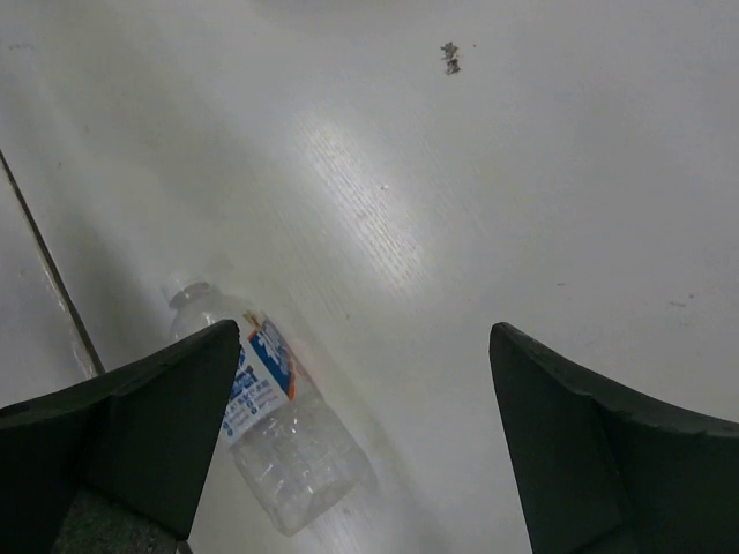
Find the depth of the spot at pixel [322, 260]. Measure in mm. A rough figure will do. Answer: Around 362 millimetres.
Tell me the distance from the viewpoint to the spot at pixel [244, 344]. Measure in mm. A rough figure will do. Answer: Around 300 millimetres.
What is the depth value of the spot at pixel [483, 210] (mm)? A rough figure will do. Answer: Around 351 millimetres.
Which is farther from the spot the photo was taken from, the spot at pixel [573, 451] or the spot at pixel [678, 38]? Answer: The spot at pixel [678, 38].
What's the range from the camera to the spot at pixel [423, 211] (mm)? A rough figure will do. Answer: Around 357 millimetres.
